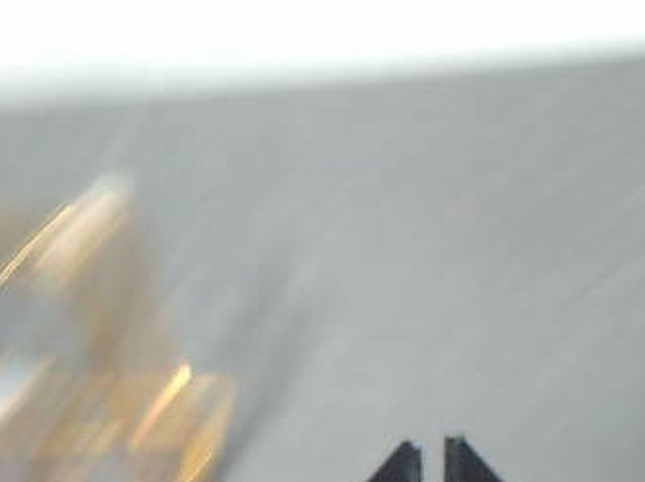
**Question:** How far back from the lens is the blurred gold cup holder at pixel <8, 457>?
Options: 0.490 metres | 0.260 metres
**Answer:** 0.490 metres

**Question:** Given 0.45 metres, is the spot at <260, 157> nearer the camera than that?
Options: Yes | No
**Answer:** No

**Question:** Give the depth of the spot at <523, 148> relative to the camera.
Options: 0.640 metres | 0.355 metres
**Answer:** 0.640 metres

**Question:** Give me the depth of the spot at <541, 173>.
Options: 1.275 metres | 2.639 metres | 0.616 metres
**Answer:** 0.616 metres

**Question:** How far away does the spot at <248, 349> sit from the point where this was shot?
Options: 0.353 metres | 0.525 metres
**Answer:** 0.525 metres

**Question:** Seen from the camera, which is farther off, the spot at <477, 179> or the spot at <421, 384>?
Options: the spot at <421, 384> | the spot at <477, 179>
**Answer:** the spot at <477, 179>

